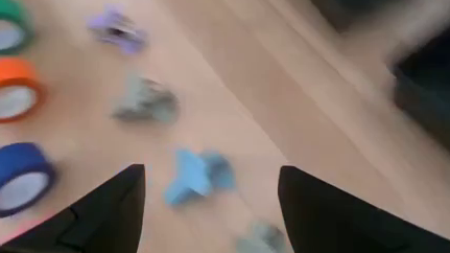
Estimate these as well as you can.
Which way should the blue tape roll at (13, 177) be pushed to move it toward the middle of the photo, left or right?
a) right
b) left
a) right
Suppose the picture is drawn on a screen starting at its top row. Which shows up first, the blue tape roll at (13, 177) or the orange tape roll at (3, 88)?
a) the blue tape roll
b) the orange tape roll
b) the orange tape roll
